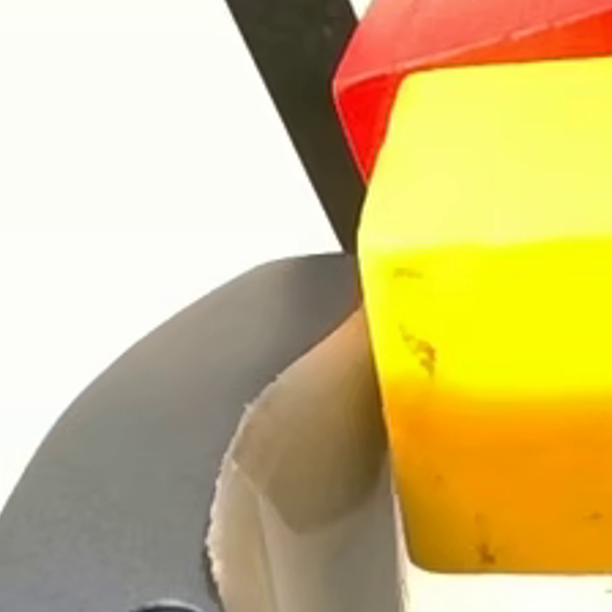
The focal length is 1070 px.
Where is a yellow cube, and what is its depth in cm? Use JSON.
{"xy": [607, 239], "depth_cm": 8.5}
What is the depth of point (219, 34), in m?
0.16
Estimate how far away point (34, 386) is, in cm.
21.3
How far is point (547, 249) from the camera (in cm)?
8.6
